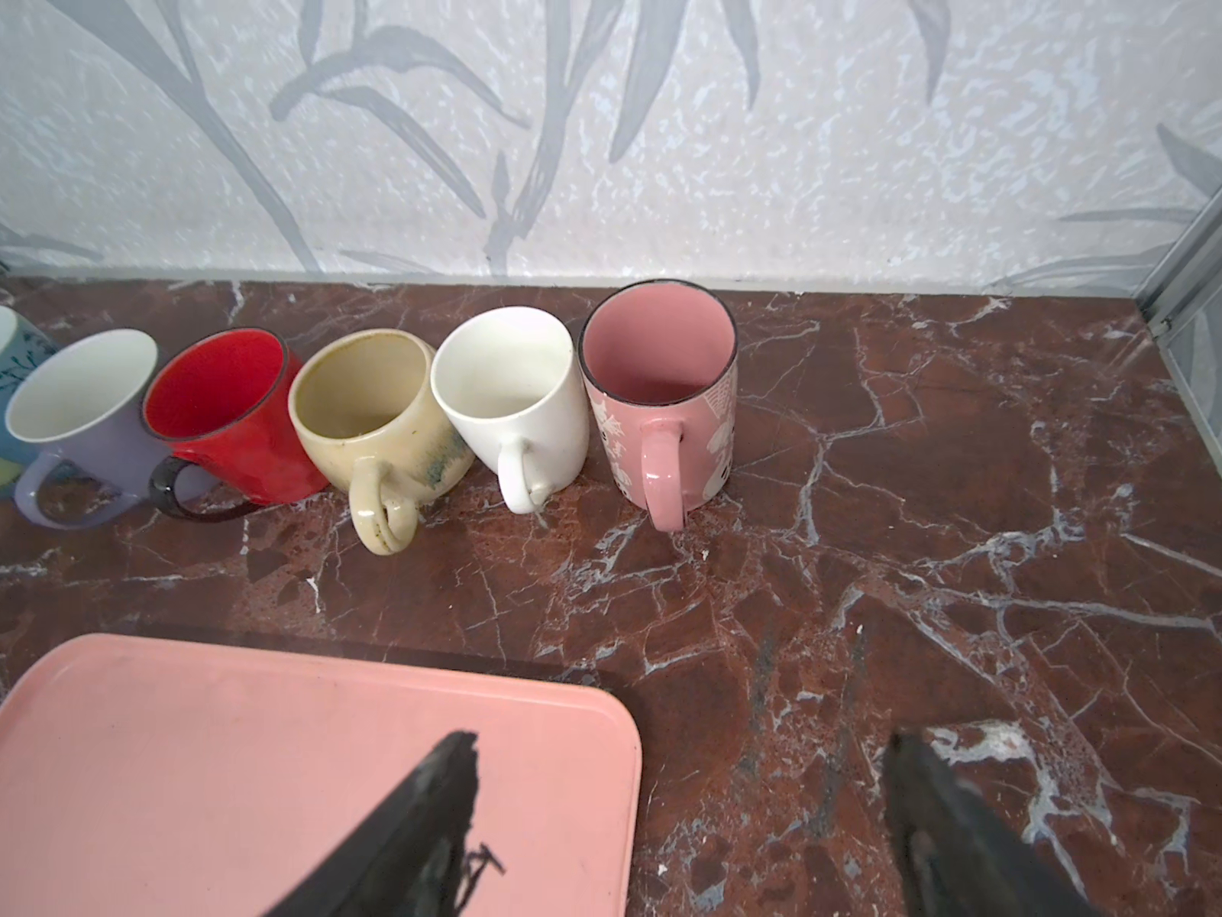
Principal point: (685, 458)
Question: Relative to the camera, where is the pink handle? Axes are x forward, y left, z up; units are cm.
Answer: (25.7, 0.8, 1.4)

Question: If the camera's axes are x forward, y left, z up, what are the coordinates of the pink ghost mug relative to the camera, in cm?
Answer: (32.4, 1.0, 7.0)

